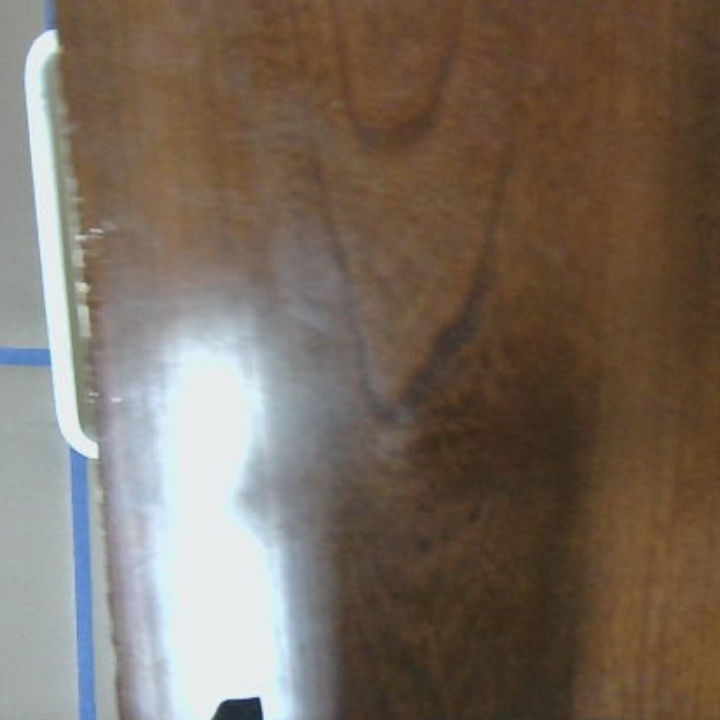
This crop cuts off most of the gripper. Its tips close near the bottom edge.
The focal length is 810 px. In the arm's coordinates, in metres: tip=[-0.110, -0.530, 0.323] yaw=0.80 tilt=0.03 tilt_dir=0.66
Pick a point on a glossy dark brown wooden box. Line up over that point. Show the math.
Glossy dark brown wooden box: at (475, 295)
Going straight down, the gripper lands at: (469, 544)
Offset right in the image ≈ 0.003 m
Offset up in the image ≈ 0.086 m
Image right, in the arm's axes = (cos(yaw), sin(yaw)) = (cos(0.80), sin(0.80)) = (0.697, 0.717)
Image up, in the arm's axes = (-sin(yaw), cos(yaw)) = (-0.717, 0.697)
Move = offset right · image right + offset up · image up = 0.003 · (0.697, 0.717) + 0.086 · (-0.717, 0.697) = (-0.060, 0.062) m
Target = tip + move = (-0.110, -0.530) + (-0.060, 0.062) = (-0.170, -0.468) m
Length of the move = √((-0.060)² + 0.062²) = 0.086 m
Lined up before moving (within 0.02 m)? 0.086 ≥ 0.02, so no
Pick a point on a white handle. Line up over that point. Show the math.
White handle: at (40, 77)
Going straight down, the gripper lands at: (469, 544)
Offset right in the image ≈ -0.155 m
Offset up in the image ≈ 0.173 m
Image right, in the arm's axes = (cos(yaw), sin(yaw)) = (cos(0.80), sin(0.80)) = (0.697, 0.717)
Image up, in the arm's axes = (-sin(yaw), cos(yaw)) = (-0.717, 0.697)
Move = offset right · image right + offset up · image up = -0.155 · (0.697, 0.717) + 0.173 · (-0.717, 0.697) = (-0.232, 0.009) m
Target = tip + move = (-0.110, -0.530) + (-0.232, 0.009) = (-0.342, -0.521) m
Length of the move = √((-0.232)² + 0.009²) = 0.232 m
Lined up before moving (within 0.02 m)? 0.232 ≥ 0.02, so no
